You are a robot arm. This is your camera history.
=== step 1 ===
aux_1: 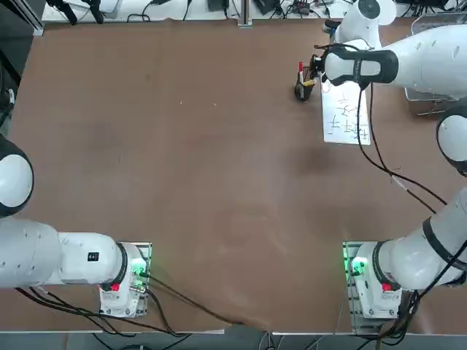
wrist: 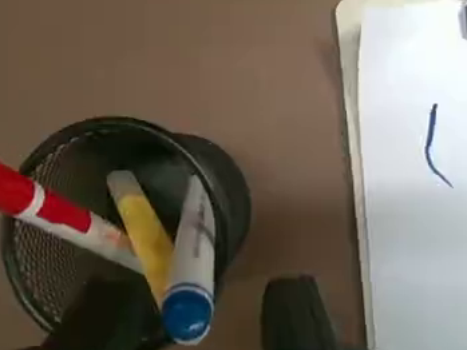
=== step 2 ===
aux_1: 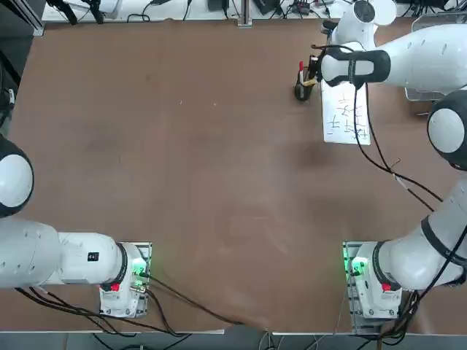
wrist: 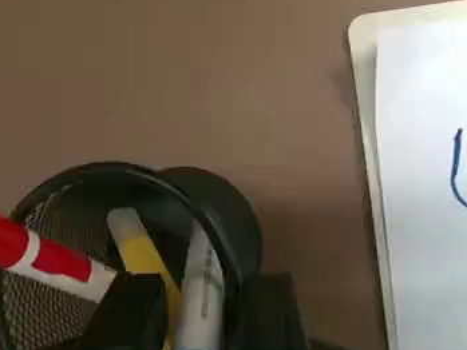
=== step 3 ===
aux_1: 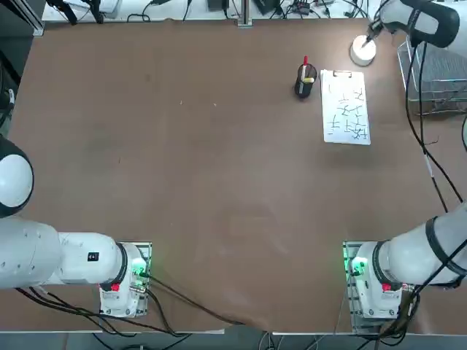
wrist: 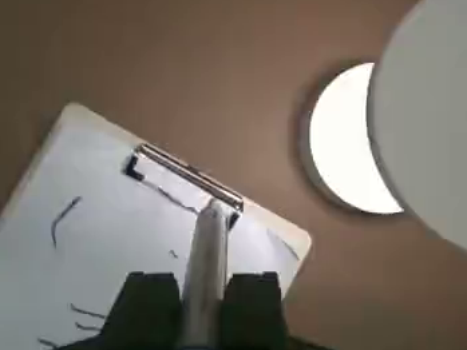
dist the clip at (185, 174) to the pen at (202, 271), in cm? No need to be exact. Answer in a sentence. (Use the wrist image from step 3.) The direct distance between the clip at (185, 174) and the pen at (202, 271) works out to 25 centimeters.
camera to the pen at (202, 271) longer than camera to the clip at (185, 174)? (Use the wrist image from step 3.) No.
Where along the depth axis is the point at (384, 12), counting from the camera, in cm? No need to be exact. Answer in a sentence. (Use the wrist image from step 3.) The point at (384, 12) appears at a camera distance of 43 centimeters.
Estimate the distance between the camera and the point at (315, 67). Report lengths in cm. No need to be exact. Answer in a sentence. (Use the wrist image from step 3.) The point at (315, 67) is at a depth of 42 centimeters.
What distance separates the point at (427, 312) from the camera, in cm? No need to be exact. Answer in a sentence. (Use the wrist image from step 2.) The point at (427, 312) lies at roughly 25 centimeters from the camera.
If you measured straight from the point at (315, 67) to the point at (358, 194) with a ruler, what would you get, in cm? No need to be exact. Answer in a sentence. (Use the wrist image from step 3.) The estimated distance from the point at (358, 194) to the point at (315, 67) is 11 centimeters.
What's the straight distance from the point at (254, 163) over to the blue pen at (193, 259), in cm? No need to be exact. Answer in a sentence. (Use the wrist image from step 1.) In the real scene, the point at (254, 163) and the blue pen at (193, 259) are separated by 11 centimeters, point to point.
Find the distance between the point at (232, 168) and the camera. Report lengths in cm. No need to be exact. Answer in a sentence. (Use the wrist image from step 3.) Along the camera's viewing axis, the point at (232, 168) is 42 centimeters out.
